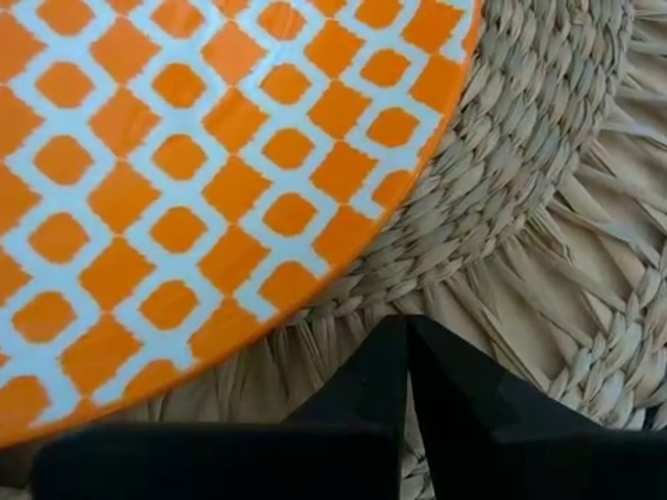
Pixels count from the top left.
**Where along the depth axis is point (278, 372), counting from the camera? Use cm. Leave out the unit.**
10.7

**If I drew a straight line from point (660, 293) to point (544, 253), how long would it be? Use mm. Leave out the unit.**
34

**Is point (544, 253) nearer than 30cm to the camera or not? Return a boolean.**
true

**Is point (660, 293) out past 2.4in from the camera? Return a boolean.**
true

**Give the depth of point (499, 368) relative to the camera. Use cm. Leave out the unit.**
7.1

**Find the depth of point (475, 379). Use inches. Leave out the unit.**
2.7

